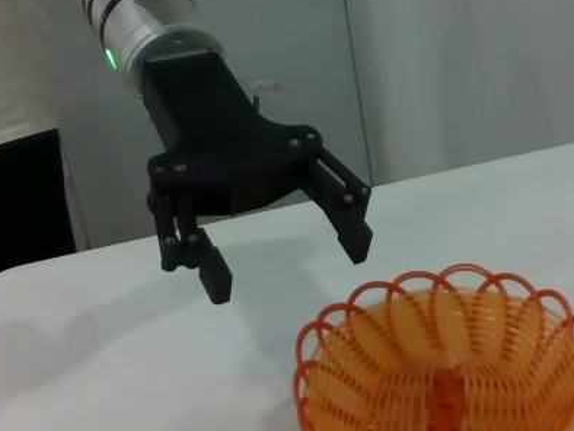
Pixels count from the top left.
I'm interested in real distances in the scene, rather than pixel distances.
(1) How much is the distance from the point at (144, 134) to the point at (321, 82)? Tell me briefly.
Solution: It's about 1.4 feet.
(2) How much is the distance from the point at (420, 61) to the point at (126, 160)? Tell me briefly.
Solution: It's about 2.4 feet.
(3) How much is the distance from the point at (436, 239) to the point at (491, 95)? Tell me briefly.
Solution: It's about 2.5 feet.
